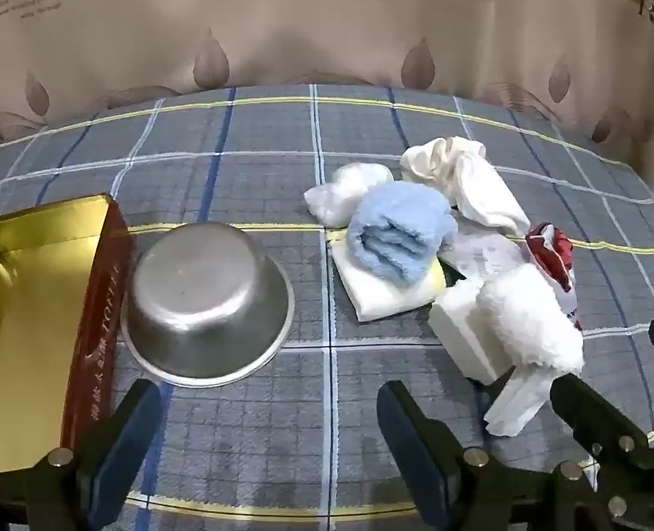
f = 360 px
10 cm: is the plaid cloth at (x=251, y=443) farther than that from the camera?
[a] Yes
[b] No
a
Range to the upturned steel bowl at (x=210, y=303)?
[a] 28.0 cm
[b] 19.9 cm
b
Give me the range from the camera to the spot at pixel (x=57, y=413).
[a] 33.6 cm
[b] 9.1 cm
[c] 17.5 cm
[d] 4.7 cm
c
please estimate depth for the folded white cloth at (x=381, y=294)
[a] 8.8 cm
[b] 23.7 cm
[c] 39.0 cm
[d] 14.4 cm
b
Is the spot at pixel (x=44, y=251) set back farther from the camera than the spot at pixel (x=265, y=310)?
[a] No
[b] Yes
b
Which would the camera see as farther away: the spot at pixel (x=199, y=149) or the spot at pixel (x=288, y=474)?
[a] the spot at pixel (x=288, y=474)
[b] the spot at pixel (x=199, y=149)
b
